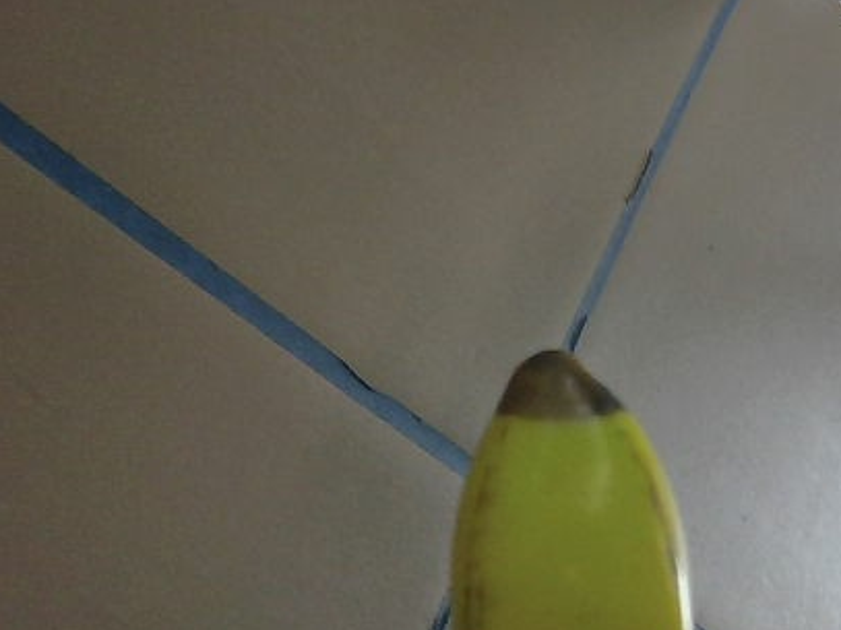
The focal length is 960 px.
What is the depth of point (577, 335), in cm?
48.1
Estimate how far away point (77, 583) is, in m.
0.320
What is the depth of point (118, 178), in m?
0.323
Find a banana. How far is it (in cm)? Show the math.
Location: (567, 569)
Opposite edges: (455, 537), (680, 537)
Size in pixels = 680 - 455 = 225 px
Real size: about 3.2 cm
Depth = focal length * real size / size in pixels = 960 * 3.2 / 225 = 13.7 cm
